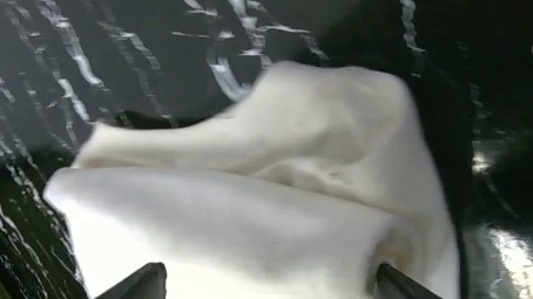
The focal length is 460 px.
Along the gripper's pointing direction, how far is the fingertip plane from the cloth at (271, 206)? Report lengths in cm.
That'd be 2.1 centimeters.

